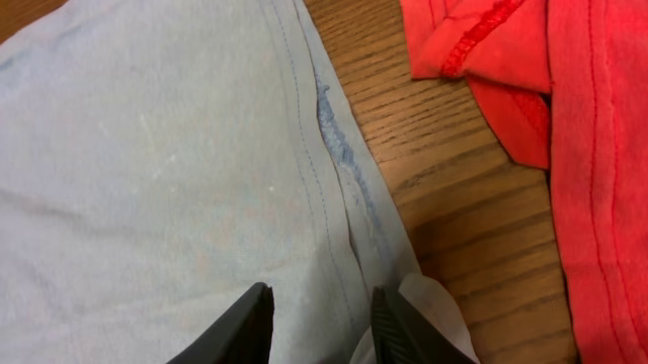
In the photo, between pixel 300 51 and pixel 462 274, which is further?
pixel 300 51

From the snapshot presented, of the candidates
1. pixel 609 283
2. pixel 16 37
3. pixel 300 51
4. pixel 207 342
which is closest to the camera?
pixel 207 342

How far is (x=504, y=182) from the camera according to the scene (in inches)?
5.03

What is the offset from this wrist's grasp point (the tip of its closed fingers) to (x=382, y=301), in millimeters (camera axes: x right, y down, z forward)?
(15, -5, -13)

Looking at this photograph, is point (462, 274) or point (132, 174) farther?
point (132, 174)

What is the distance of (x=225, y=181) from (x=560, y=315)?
14.7 centimetres

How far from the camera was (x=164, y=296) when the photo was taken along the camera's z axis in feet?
0.516

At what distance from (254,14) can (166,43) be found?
0.050 meters

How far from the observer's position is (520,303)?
0.124m

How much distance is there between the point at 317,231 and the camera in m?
0.143

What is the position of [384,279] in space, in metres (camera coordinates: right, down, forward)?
(0.026, 0.041, 0.135)

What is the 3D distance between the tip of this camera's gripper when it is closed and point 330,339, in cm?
5.4

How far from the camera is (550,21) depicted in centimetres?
11.8

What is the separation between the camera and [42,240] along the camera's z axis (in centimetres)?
17.6

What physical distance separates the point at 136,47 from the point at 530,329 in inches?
8.77

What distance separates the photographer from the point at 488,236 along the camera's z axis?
128 mm

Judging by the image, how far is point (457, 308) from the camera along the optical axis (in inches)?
4.92

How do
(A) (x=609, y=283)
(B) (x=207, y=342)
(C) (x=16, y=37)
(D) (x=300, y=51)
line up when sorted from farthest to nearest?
(C) (x=16, y=37)
(D) (x=300, y=51)
(A) (x=609, y=283)
(B) (x=207, y=342)

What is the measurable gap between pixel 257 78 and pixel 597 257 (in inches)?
6.11

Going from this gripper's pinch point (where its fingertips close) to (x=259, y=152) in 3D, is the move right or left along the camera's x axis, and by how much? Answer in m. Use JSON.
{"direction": "left", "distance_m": 0.028}

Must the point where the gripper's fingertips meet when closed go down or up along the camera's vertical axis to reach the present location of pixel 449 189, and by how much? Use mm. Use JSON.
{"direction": "up", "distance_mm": 31}

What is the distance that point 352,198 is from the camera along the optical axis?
0.140 meters

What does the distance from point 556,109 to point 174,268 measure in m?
0.172

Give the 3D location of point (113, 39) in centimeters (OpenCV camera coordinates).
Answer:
(-11.2, -7.6, 17.6)

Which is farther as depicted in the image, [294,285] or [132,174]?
[132,174]

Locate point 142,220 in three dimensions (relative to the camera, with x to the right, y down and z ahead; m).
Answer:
(-0.089, 0.020, 0.163)

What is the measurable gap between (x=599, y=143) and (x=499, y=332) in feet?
0.252
